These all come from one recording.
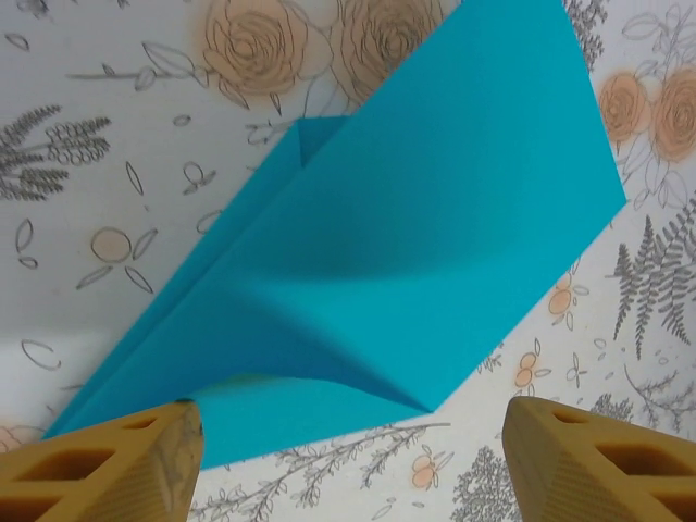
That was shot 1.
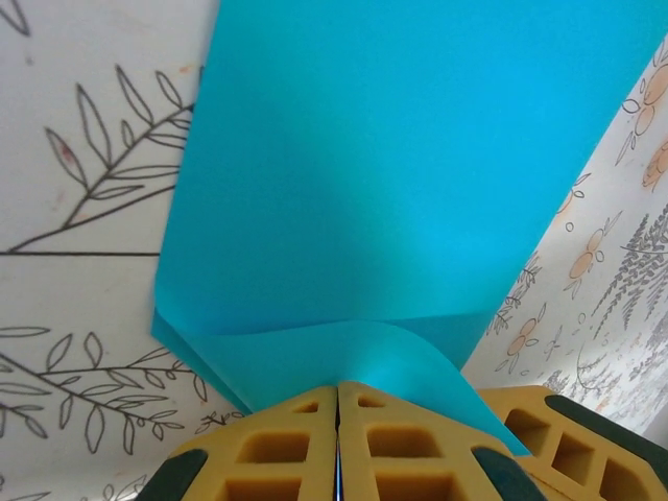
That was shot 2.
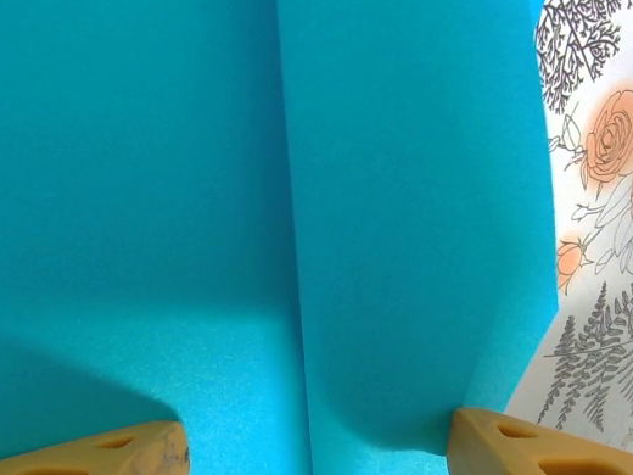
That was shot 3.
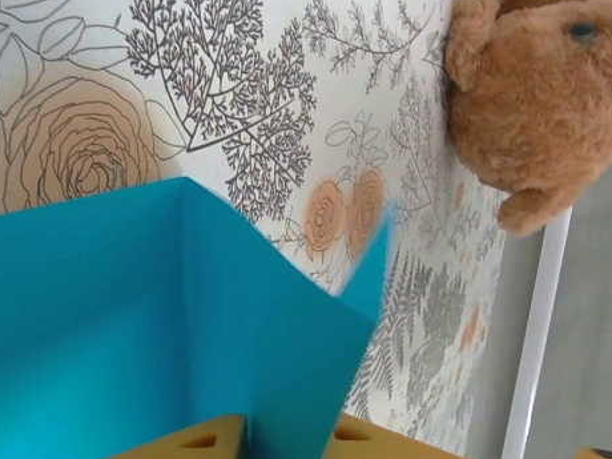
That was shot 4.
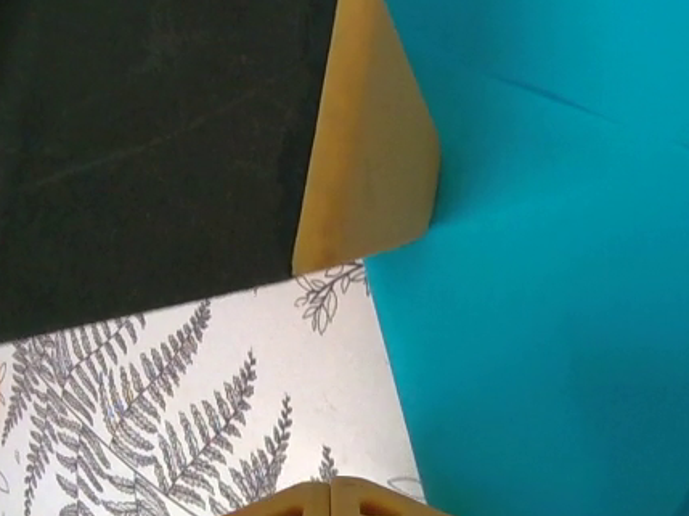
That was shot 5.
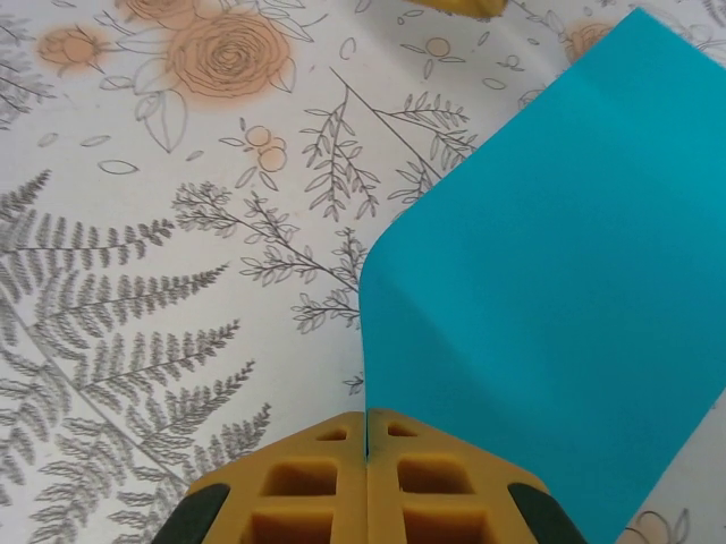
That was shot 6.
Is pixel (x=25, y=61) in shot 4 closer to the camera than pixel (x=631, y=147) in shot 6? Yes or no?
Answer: Yes.
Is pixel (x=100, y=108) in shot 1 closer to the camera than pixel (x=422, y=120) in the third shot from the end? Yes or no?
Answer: Yes.
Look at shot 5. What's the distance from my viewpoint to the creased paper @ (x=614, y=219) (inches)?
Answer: About 3.5 in.
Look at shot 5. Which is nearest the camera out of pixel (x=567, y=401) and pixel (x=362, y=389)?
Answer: Pixel (x=567, y=401).
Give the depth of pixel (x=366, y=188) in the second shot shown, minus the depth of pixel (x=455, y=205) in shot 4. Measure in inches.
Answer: -12.0 in.
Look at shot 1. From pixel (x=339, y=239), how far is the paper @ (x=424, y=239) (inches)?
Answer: About 1.1 in.
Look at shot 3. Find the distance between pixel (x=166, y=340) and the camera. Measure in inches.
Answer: About 3.2 in.
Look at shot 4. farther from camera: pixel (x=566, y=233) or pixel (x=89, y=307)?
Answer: Pixel (x=566, y=233).
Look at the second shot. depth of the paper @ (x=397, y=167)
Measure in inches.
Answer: About 2.9 in.
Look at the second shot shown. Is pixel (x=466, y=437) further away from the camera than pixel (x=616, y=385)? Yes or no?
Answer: No.
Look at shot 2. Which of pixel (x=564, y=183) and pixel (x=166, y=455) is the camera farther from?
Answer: Pixel (x=564, y=183).
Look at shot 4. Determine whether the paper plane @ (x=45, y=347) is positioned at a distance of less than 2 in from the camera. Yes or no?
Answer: No.
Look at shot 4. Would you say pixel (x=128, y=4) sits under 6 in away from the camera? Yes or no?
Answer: Yes.
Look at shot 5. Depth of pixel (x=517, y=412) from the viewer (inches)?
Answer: About 3.8 in.
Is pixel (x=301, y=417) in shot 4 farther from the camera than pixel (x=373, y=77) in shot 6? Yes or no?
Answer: No.
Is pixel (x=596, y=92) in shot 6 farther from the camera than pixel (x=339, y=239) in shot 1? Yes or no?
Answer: Yes.
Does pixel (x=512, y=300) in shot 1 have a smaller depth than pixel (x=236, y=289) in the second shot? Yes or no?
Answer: No.
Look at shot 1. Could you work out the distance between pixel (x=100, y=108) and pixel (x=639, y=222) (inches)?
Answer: About 8.5 in.
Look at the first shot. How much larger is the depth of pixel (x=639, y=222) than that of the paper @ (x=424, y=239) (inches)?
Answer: About 2.3 in.
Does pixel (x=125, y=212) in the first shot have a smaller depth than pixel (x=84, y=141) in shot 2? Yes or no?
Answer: No.
